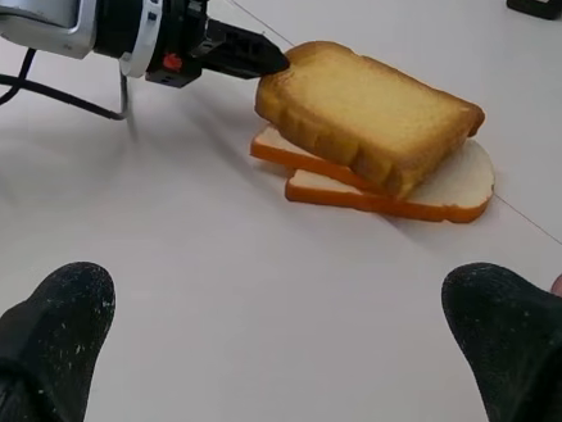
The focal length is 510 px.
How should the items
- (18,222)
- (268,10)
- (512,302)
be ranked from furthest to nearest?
(268,10) > (18,222) > (512,302)

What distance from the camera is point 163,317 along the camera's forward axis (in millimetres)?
267

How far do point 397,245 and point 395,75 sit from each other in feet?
0.53

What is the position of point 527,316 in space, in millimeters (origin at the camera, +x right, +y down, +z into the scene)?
(38, 16, 81)

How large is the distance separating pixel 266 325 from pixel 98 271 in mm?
185

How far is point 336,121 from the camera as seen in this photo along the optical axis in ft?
1.19

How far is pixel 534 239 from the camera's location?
0.35m

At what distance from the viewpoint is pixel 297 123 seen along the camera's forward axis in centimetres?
36.7

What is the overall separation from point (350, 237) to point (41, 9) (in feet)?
0.78

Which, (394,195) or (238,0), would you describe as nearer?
(394,195)

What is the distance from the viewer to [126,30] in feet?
1.08

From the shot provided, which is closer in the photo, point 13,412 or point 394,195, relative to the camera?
point 13,412

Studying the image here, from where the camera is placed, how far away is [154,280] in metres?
0.29

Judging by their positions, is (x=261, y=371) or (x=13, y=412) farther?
(x=261, y=371)

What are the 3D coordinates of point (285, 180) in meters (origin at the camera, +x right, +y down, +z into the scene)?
(0.002, -0.022, 0.379)

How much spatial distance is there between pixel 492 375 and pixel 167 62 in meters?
0.32

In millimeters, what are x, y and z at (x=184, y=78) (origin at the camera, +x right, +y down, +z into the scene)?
(-73, -99, 380)

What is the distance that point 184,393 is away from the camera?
0.770 feet

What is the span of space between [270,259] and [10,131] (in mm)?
237

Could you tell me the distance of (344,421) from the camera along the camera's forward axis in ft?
0.77

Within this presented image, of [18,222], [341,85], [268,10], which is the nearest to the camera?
[18,222]

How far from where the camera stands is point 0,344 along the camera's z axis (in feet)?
0.22

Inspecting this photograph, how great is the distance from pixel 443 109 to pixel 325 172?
0.10m
